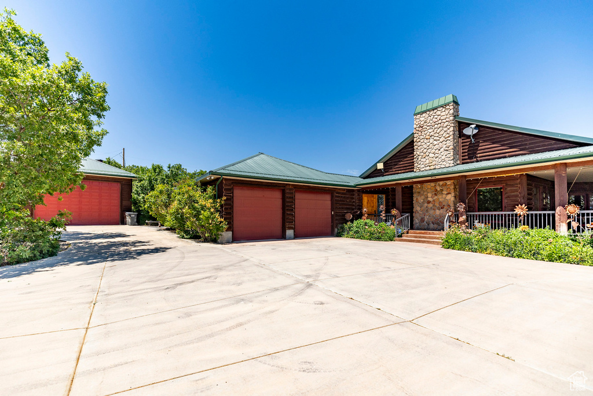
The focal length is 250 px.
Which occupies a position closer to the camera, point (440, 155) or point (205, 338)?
point (205, 338)

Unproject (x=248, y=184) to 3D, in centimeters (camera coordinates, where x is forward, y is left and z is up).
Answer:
(1213, 232, 68)

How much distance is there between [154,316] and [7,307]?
2.27 metres

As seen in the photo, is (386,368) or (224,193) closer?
(386,368)

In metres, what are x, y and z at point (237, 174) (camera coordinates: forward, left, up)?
(11.20, 2.64, 1.04)

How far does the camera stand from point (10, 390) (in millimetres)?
1845

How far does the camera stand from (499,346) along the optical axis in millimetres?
2572

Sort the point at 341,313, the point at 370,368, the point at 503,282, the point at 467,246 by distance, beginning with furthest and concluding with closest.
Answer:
1. the point at 467,246
2. the point at 503,282
3. the point at 341,313
4. the point at 370,368

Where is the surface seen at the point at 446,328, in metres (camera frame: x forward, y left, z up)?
(2.98, -1.79, -1.56)

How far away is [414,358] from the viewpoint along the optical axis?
7.66ft

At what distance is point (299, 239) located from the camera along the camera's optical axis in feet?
43.9

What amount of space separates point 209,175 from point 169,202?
6.70 m

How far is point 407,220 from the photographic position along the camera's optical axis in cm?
1430

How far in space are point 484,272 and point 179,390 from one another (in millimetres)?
6563

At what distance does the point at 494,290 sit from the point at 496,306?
0.91 metres

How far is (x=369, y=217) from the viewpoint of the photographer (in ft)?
55.0

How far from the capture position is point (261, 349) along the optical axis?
2.49 metres

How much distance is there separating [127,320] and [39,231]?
7.09m

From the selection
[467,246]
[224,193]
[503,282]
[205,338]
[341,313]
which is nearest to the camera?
[205,338]

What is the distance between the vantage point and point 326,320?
3166 mm

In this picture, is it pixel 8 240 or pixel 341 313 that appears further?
pixel 8 240

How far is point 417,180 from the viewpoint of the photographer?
40.8 feet

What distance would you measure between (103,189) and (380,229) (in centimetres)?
1993
